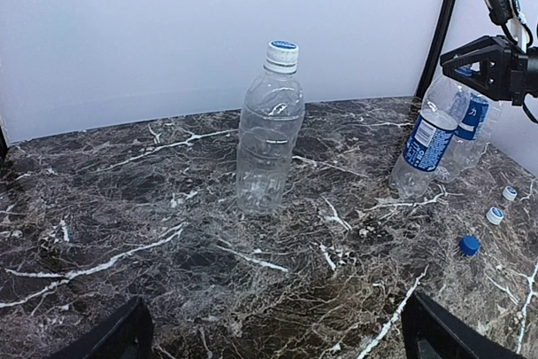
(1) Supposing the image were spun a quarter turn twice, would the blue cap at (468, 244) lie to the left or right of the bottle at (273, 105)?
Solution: Left.
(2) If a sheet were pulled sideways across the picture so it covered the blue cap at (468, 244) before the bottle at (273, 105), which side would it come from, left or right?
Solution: Right.
